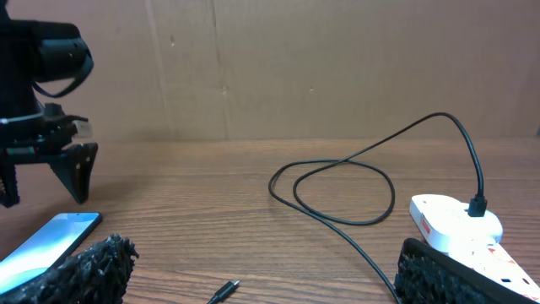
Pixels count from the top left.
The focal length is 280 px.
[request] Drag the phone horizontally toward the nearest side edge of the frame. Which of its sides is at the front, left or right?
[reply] left
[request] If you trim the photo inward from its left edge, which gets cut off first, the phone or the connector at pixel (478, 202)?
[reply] the phone
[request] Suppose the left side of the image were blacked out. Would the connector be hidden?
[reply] no
